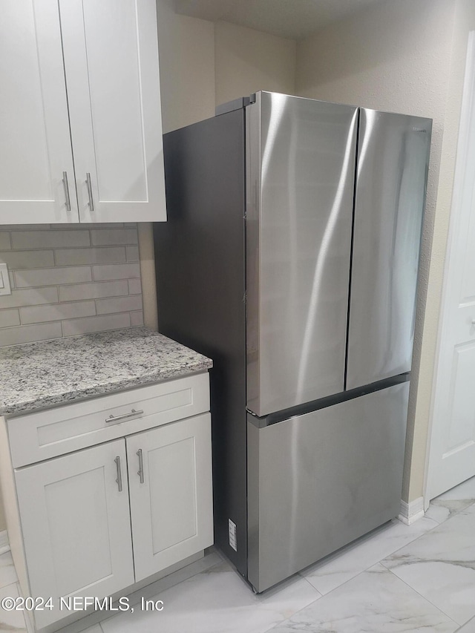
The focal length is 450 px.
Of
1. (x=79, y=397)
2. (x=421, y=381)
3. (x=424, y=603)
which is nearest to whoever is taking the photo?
(x=79, y=397)

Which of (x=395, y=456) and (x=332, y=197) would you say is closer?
(x=332, y=197)

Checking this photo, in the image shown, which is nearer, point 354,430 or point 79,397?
point 79,397

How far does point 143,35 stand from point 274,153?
2.15ft

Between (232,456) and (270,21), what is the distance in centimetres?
193

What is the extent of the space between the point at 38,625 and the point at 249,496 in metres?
0.79

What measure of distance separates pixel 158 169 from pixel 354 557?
1.77m

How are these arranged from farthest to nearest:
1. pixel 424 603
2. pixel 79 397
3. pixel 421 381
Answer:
pixel 421 381 → pixel 424 603 → pixel 79 397

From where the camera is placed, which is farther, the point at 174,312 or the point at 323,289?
the point at 174,312

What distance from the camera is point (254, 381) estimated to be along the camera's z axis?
1510 millimetres

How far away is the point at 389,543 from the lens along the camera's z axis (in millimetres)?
2004

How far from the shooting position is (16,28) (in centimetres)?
133

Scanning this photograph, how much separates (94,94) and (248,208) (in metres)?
0.64

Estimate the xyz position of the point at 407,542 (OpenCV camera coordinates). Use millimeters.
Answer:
(755, 1005, 2016)

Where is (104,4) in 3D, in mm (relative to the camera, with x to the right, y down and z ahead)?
(-424, -991, 1438)

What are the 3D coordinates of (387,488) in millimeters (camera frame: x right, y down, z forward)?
(664, 760, 1998)

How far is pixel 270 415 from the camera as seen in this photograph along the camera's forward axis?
5.08 ft

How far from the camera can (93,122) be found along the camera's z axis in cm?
149

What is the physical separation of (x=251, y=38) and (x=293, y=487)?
2039 millimetres

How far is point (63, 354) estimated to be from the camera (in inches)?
67.6

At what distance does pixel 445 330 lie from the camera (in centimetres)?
203

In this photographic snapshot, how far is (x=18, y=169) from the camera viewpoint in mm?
1403

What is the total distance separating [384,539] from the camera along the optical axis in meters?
2.03
